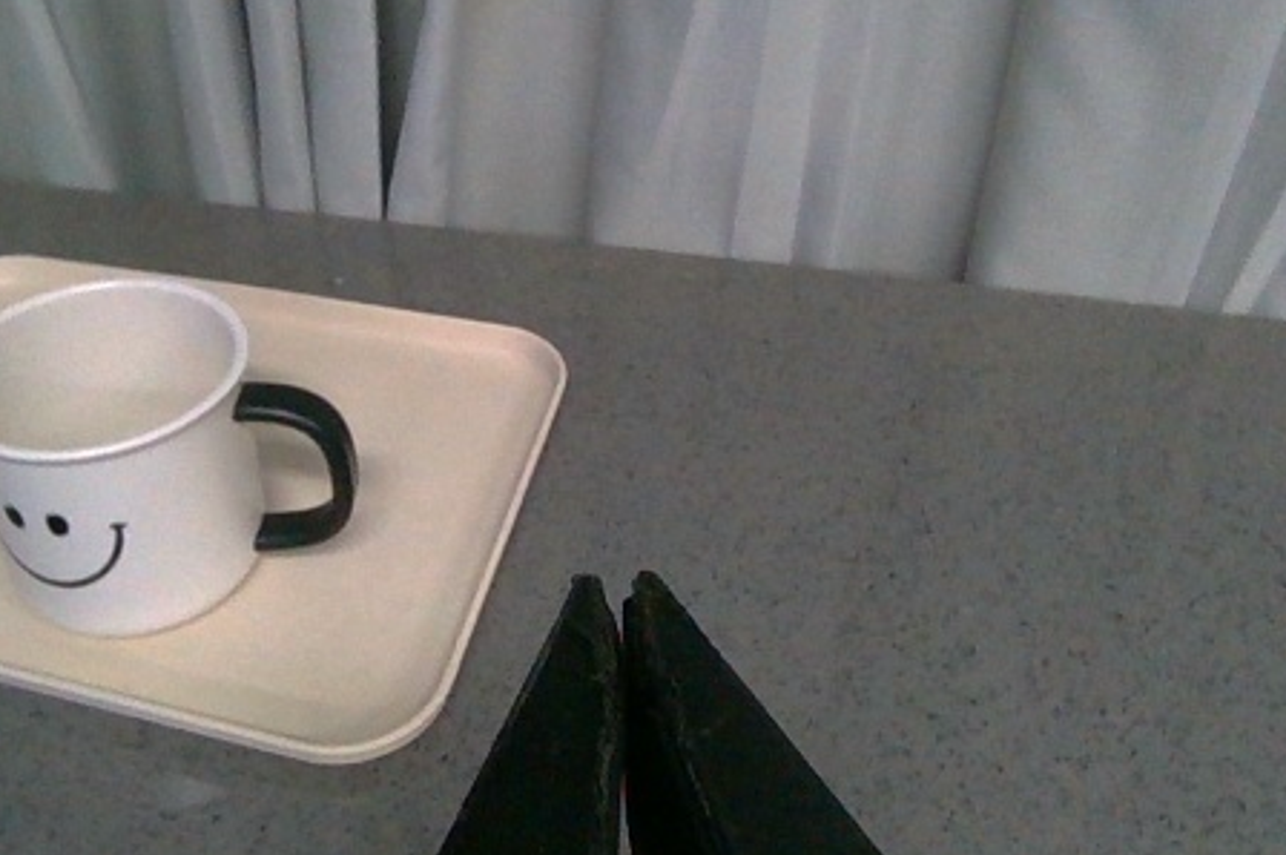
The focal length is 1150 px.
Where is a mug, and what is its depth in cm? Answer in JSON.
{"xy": [101, 403], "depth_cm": 41.3}
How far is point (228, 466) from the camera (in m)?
0.365
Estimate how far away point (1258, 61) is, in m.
0.457
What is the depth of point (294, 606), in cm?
39.4
